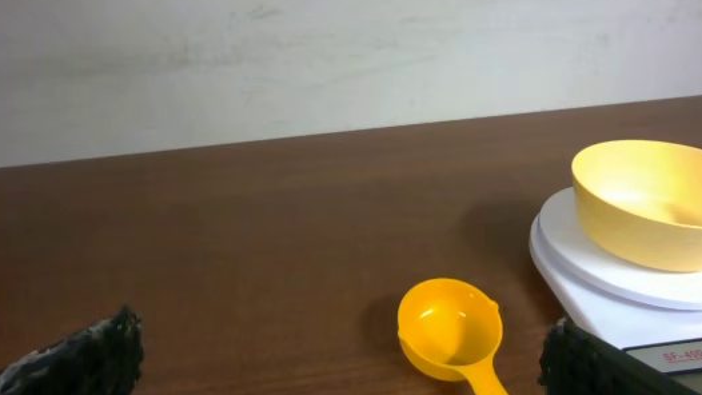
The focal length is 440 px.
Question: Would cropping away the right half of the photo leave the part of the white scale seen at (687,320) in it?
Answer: no

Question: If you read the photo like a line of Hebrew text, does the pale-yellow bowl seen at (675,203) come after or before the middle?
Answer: before

